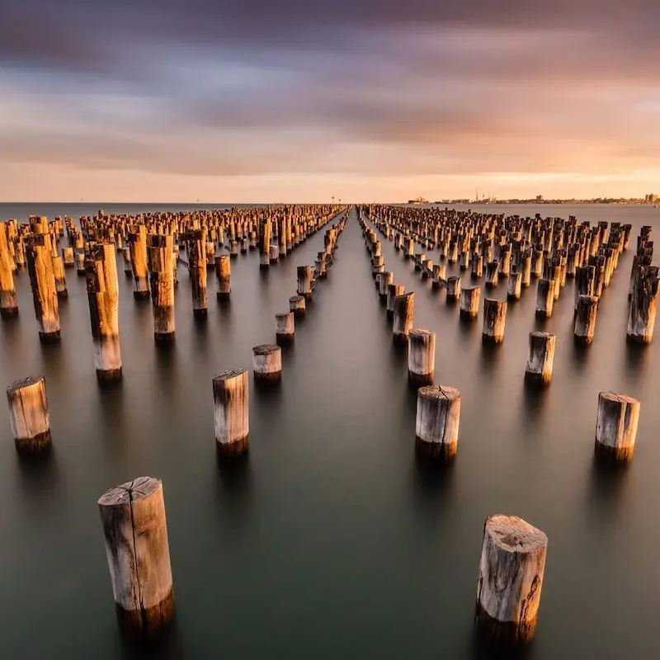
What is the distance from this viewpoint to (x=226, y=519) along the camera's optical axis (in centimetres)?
460

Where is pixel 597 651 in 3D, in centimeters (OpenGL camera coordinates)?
(187, -224, -338)

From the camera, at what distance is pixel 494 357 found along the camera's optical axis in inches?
367

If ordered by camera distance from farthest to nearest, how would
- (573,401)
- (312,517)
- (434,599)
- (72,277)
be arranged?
(72,277) > (573,401) > (312,517) > (434,599)

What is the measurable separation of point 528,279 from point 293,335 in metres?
9.41

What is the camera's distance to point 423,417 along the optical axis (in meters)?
5.15

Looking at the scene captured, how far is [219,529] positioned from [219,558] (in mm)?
387

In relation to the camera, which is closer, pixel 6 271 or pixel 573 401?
pixel 573 401

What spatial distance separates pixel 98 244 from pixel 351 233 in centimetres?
3604

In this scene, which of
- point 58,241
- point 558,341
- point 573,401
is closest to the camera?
point 573,401

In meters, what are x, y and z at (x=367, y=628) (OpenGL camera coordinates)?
(0.27, -2.14, -3.48)

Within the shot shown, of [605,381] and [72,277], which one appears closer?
[605,381]

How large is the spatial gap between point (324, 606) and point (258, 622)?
49 centimetres

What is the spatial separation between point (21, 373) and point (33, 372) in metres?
0.19

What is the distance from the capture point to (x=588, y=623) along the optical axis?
3.56m

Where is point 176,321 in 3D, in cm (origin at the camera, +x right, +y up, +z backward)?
(-382, 21, -1203)

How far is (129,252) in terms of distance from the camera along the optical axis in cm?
1736

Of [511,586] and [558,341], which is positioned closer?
[511,586]

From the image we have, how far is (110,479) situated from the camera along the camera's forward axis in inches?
211

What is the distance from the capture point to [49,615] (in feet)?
11.7

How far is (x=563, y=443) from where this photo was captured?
241 inches

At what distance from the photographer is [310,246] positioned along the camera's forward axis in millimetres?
31031

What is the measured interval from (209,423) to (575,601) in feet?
15.0
